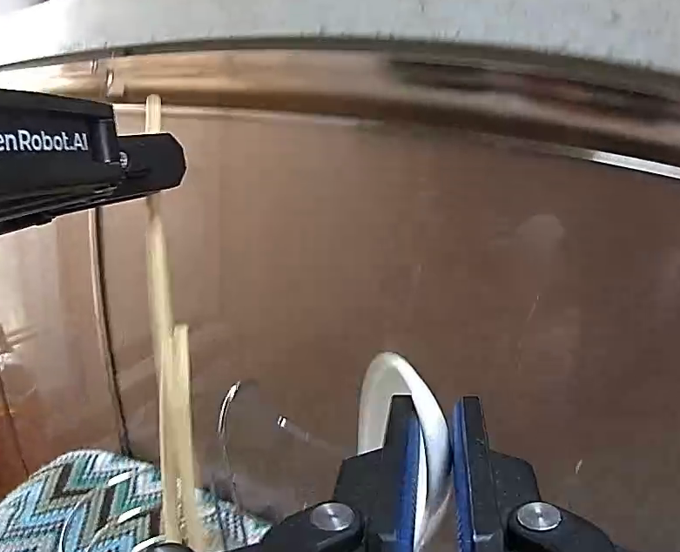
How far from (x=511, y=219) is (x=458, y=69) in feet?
0.217

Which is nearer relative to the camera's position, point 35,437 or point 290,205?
point 290,205

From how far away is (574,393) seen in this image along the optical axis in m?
0.217

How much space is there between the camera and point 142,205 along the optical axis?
0.323m

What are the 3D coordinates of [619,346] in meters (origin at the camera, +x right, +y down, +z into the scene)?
(0.116, 0.030, 0.202)

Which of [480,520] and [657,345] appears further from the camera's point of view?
[657,345]

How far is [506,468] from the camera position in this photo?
9.0 cm

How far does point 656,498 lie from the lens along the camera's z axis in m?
0.209

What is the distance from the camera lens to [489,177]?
0.691 feet

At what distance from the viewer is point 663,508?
0.208 meters

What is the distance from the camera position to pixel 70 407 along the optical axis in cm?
45.0

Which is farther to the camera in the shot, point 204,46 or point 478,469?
point 204,46

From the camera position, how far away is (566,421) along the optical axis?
223 millimetres

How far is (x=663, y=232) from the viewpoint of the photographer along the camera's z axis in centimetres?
18.0

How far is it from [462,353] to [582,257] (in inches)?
2.81

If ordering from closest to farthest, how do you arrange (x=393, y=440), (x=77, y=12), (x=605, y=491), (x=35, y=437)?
(x=393, y=440), (x=605, y=491), (x=77, y=12), (x=35, y=437)

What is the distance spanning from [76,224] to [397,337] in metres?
0.261

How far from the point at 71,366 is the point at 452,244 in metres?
0.360

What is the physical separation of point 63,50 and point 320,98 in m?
0.229

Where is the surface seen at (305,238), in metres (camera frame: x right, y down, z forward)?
(-0.017, -0.018, 0.265)

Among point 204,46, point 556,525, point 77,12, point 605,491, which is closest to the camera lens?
point 556,525

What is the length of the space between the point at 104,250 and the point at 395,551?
1.106 feet

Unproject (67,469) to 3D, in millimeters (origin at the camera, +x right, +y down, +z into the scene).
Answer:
(-214, 144, 355)
